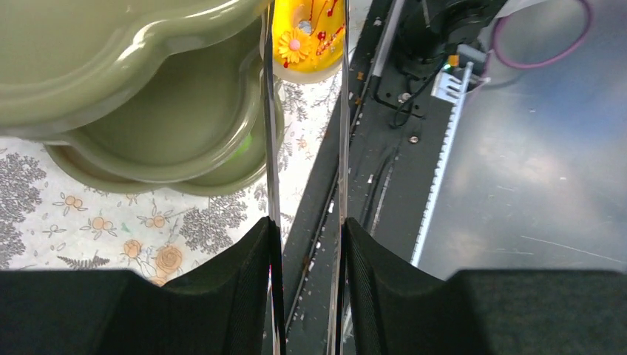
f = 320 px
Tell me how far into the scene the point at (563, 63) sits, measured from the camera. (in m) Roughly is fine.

0.46 m

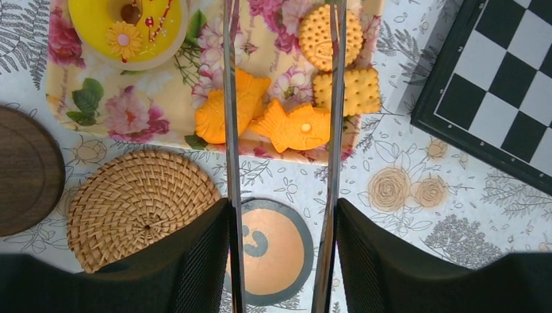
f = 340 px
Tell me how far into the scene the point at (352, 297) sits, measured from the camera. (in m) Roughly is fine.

0.10 m

